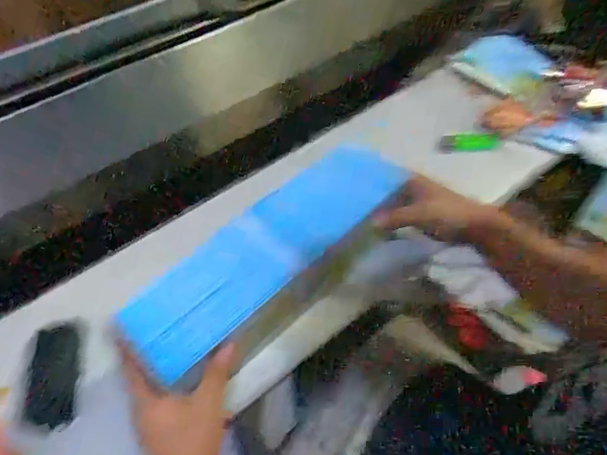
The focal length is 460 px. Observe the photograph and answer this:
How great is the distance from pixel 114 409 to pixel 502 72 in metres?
0.748

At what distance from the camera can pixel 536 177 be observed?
0.689m

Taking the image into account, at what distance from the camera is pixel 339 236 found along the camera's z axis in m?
0.532

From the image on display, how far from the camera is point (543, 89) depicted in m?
0.717

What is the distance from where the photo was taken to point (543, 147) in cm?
68.2

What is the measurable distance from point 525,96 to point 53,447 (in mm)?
765

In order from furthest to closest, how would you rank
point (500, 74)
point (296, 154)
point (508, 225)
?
1. point (500, 74)
2. point (296, 154)
3. point (508, 225)

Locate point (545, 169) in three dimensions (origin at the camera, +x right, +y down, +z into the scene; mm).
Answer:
(361, -86, 687)

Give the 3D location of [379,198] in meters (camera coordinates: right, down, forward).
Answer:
(0.085, -0.033, 0.517)

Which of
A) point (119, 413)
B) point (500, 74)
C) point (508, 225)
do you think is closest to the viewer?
point (119, 413)

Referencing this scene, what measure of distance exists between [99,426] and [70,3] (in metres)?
0.540

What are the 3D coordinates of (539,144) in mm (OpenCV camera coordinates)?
(349, -123, 680)

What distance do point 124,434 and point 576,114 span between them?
2.414 feet

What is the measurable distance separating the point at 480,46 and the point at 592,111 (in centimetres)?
20.8

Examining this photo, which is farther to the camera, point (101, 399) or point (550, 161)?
point (550, 161)

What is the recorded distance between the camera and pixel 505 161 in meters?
0.683

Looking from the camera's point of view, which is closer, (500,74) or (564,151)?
(564,151)

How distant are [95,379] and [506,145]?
618 millimetres

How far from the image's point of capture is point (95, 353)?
47.3 centimetres

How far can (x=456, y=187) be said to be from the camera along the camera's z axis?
69.5 centimetres

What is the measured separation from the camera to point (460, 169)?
2.243 feet

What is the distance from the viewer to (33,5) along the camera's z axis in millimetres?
639

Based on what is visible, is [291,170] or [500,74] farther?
[500,74]
